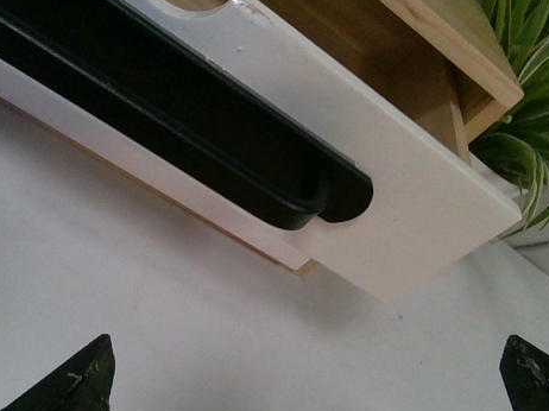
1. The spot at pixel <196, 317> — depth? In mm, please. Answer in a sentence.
The z-distance from the camera to the spot at pixel <196, 317> is 310 millimeters.
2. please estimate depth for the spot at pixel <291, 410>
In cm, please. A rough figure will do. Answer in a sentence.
The spot at pixel <291, 410> appears at a camera distance of 31 centimeters.
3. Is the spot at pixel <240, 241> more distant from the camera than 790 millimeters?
no
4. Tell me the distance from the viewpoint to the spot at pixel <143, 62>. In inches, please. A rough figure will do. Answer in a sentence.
From where the picture was taken, the spot at pixel <143, 62> is about 7 inches away.
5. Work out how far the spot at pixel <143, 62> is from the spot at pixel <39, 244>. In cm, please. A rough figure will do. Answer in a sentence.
The real-world distance between the spot at pixel <143, 62> and the spot at pixel <39, 244> is approximately 16 centimeters.
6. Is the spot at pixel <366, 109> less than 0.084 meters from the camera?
no
